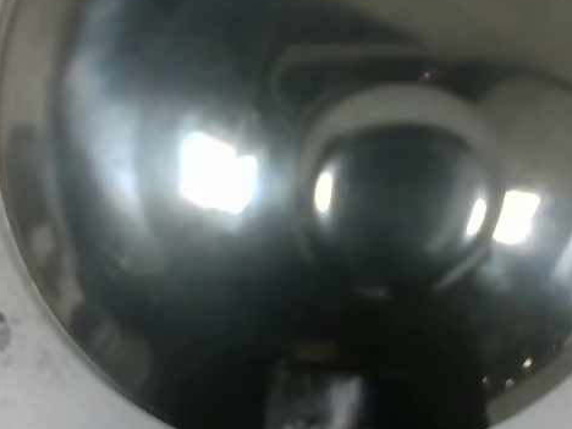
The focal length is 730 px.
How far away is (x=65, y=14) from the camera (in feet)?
0.530

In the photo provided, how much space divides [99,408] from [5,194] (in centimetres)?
5.3

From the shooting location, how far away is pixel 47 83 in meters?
0.161

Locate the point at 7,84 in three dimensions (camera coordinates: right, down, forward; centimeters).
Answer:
(-6.1, -2.9, 16.3)

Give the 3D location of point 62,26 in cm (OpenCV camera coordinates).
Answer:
(-4.9, -4.1, 16.1)

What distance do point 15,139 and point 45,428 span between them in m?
0.065

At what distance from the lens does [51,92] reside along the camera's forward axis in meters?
0.161

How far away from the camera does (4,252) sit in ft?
0.541

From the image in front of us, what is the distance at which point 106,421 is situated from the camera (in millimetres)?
168

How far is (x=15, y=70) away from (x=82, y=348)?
64 mm

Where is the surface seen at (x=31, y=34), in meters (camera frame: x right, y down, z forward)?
(-0.056, -0.039, 0.162)

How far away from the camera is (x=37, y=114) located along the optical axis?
6.38 inches

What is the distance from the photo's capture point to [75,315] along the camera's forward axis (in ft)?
0.541

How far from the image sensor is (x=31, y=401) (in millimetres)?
167

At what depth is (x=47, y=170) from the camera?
0.531ft

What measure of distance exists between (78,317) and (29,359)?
0.050 feet
